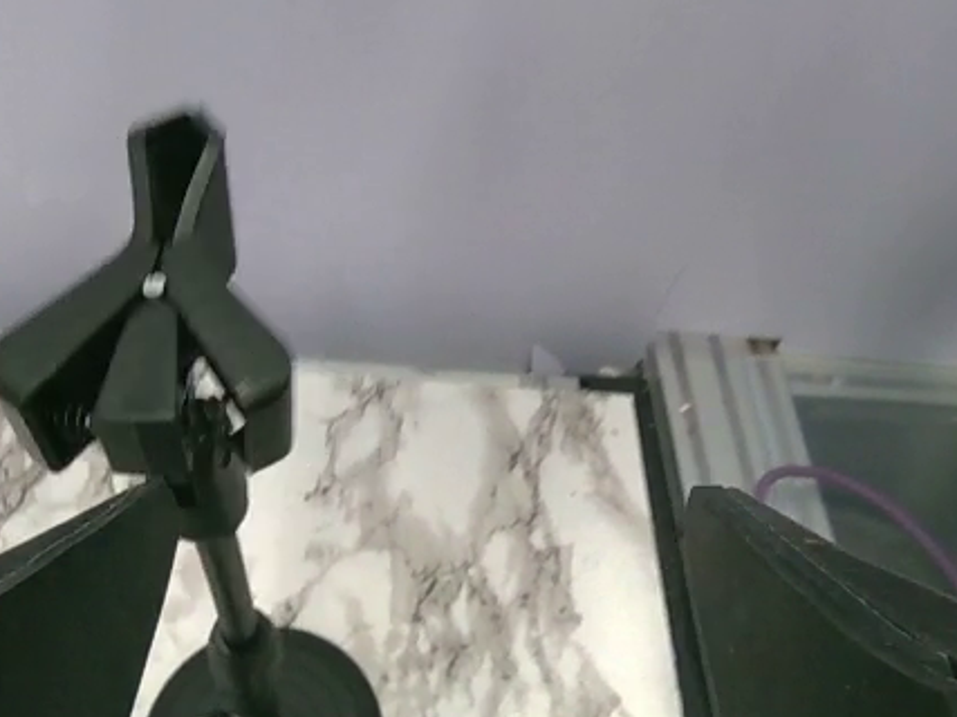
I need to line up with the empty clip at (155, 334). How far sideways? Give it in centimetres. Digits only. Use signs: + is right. -5.1
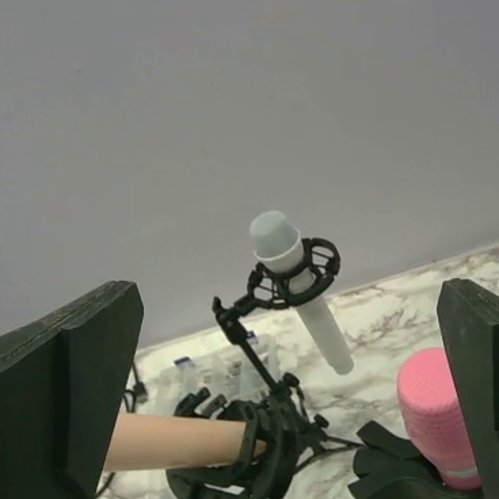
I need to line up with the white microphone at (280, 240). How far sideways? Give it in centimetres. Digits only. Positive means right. -2.1
